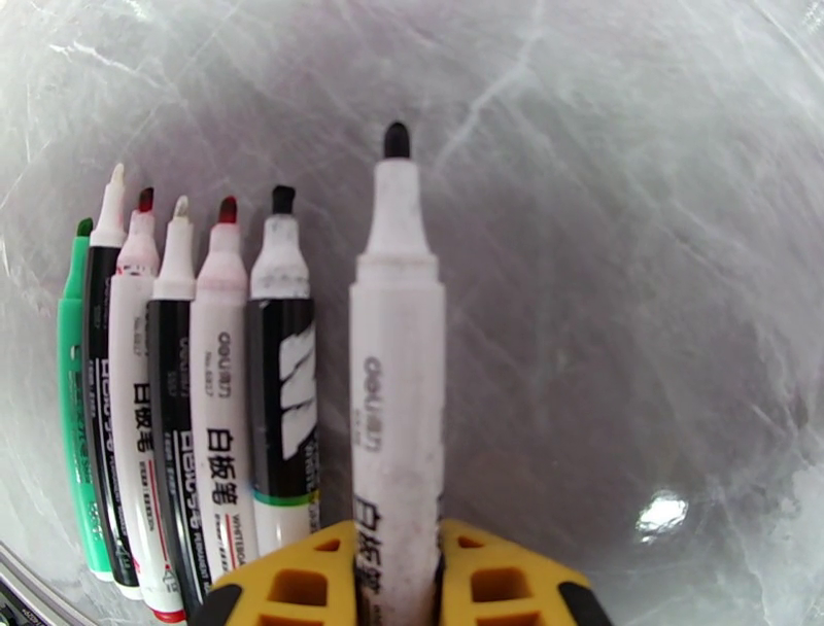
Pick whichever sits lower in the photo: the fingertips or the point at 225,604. the point at 225,604
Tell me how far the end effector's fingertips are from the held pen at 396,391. 4.9 centimetres
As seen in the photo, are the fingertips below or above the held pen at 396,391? below
